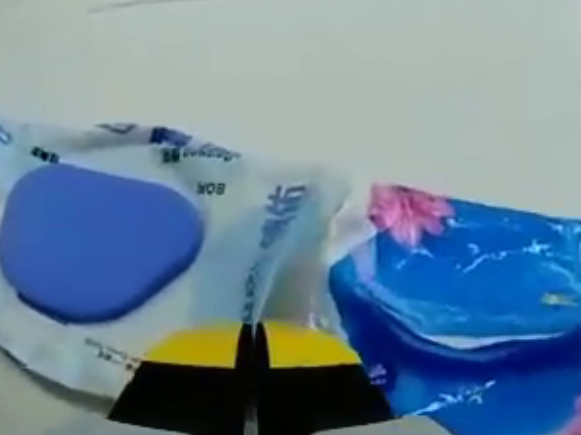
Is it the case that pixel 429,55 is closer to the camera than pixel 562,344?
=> no
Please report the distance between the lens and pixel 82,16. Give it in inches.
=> 14.1
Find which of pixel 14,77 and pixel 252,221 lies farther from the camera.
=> pixel 14,77
